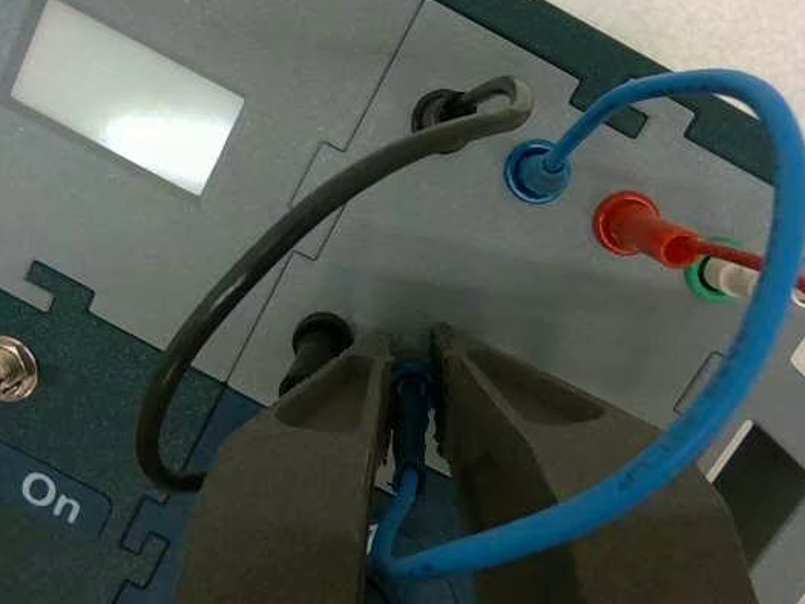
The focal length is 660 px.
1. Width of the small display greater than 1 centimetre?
Yes
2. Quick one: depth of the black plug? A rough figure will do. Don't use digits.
Fourteen centimetres
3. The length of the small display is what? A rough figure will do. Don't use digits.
Five centimetres
